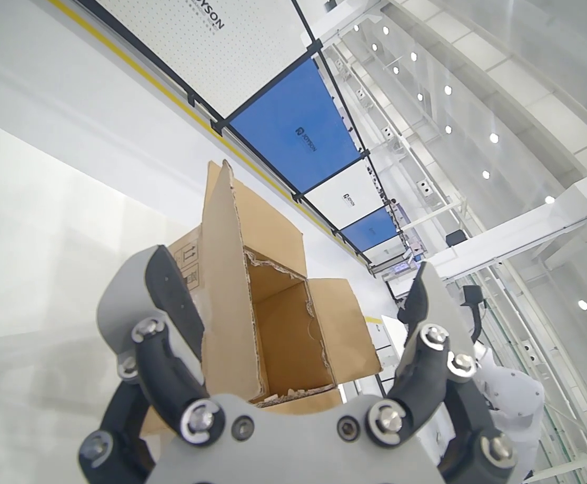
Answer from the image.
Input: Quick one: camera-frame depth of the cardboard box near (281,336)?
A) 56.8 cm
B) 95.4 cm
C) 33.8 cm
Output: A)
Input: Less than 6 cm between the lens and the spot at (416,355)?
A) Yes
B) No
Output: B)
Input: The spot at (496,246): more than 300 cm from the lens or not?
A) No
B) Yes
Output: B)
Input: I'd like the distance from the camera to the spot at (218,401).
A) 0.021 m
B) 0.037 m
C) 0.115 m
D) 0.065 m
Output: D)
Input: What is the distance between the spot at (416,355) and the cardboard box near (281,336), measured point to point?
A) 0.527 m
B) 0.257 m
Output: A)
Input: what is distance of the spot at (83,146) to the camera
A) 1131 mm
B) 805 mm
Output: A)
